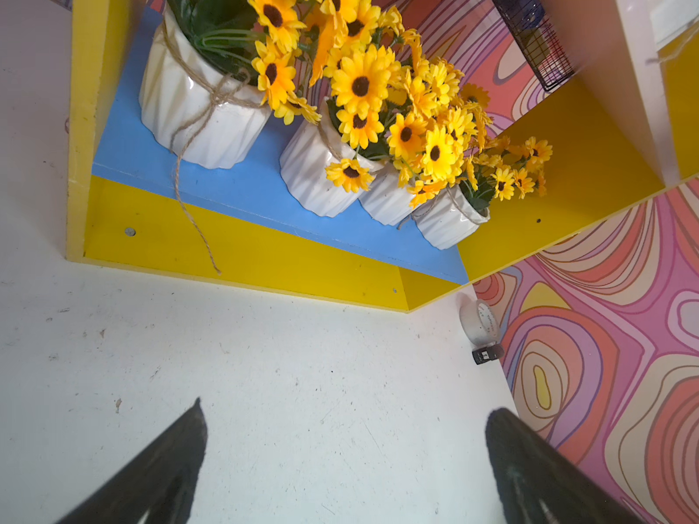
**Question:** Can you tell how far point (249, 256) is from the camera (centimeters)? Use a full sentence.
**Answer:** The camera sees point (249, 256) at a depth of 39.0 cm.

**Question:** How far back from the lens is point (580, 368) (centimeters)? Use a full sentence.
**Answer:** The camera sees point (580, 368) at a depth of 68.7 cm.

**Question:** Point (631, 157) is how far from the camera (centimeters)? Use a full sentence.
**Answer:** In this image, the depth of point (631, 157) is roughly 35.8 cm.

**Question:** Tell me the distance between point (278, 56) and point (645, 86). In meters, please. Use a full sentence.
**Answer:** The vector from point (278, 56) to point (645, 86) has a length of 0.255 m.

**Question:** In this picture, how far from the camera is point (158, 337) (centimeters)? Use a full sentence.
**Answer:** Point (158, 337) sits 29.6 cm from the camera.

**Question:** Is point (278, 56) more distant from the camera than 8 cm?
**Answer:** yes

